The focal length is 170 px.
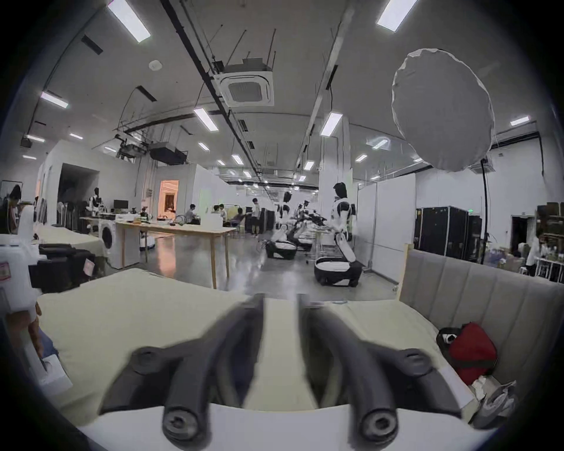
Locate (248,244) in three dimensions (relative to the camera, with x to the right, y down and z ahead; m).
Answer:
(-1.102, 0.633, 5.437)

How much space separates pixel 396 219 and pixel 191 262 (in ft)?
12.54

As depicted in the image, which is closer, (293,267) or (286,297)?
(286,297)

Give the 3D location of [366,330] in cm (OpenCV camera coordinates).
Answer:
(38.0, 47.3, 59.3)

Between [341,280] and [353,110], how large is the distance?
5939 millimetres

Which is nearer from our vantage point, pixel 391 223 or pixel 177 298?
pixel 177 298

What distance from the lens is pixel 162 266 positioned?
2.41 meters

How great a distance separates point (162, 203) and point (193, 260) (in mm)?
5348

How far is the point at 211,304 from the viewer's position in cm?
77.0

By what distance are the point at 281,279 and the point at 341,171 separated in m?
4.75

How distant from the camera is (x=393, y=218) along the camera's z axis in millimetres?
2441

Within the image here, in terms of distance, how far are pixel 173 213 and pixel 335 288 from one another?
7180 millimetres

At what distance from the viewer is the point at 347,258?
2.35 meters

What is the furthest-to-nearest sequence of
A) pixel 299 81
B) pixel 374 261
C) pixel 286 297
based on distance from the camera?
pixel 299 81 → pixel 374 261 → pixel 286 297

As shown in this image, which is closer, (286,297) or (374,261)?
(286,297)

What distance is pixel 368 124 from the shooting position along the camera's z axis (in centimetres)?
545.3

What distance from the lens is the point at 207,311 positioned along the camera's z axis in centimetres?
69.3

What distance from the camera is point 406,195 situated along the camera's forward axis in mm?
2134

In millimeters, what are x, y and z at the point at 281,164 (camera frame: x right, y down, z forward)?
(-16, -3440, 8975)

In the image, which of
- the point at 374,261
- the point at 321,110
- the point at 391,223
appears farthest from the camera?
the point at 321,110

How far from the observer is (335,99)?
175.80 inches

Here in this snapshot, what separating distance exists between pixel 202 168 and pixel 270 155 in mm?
3810

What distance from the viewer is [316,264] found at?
2561 millimetres
